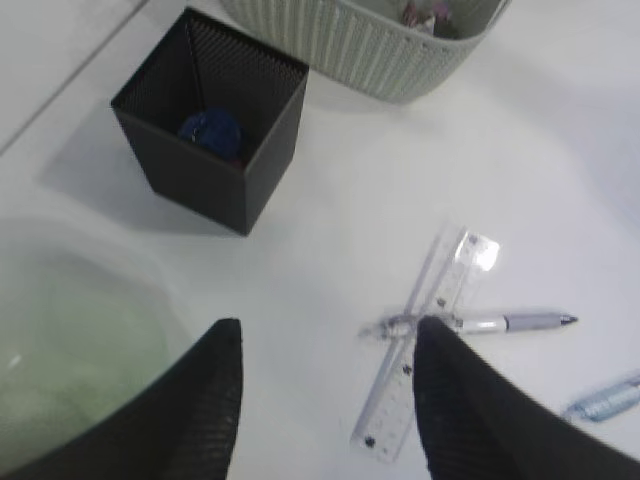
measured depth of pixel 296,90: 25.2 cm.
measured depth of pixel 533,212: 37.0 cm.
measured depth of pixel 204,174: 25.7 cm.
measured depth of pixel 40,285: 29.5 cm.
